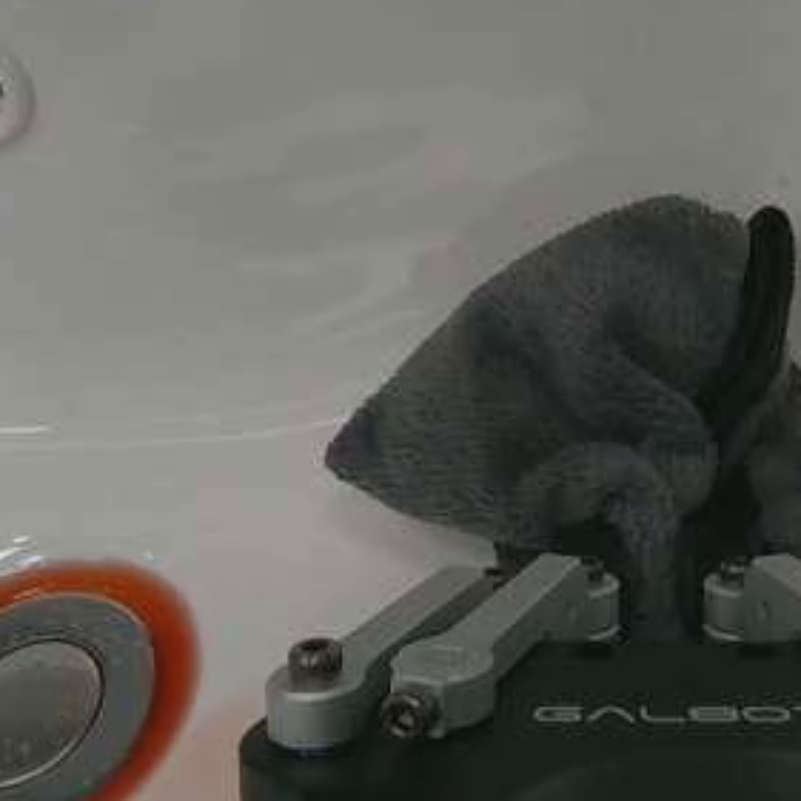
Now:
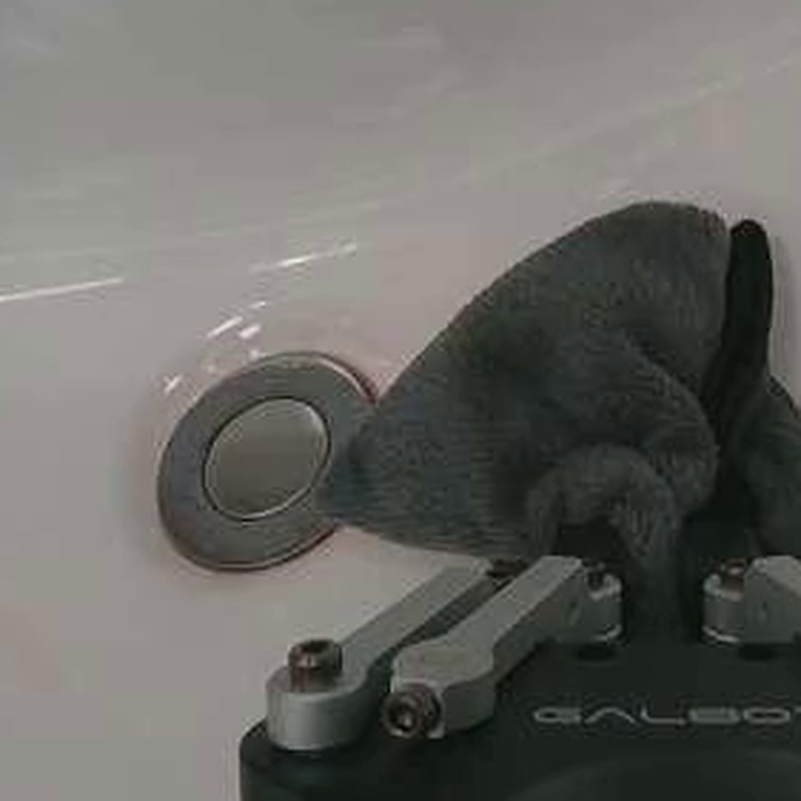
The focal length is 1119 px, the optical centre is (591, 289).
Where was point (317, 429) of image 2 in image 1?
[93, 679]
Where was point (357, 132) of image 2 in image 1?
[211, 363]
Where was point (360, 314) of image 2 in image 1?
[172, 563]
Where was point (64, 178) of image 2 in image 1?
out of view
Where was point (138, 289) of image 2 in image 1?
out of view
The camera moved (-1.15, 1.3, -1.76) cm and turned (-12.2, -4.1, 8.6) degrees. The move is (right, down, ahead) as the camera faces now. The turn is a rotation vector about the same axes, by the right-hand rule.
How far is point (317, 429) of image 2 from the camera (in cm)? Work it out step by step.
Same point in image 1: (93, 679)
Lens distortion: small
With the camera's turn undone = (93, 679) rotated by (12.2, 4.1, -8.6) degrees = (251, 478)
Shift in x = 251 − 317 = -66 px
Pixels from centre = 251 − 591 = -340 px
Depth = (focal length × move right − pixels from centre × move ahead) / shift = (1119 × (-1.15) − (-340) × (-1.76)) / (-66) = (-1286.85 − 598.4) / (-66) = -1885.25 / (-66) = 28.6 cm
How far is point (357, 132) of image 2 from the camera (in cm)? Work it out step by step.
Same point in image 1: (211, 363)
Lens distortion: small
With the camera's turn undone = (211, 363) rotated by (12.2, 4.1, -8.6) degrees = (294, 175)
Shift in x = 294 − 357 = -63 px
Pixels from centre = 294 − 591 = -297 px
Depth = (focal length × move right − pixels from centre × move ahead) / shift = (1119 × (-1.15) − (-297) × (-1.76)) / (-63) = (-1286.85 − 522.72) / (-63) = -1809.57 / (-63) = 28.7 cm
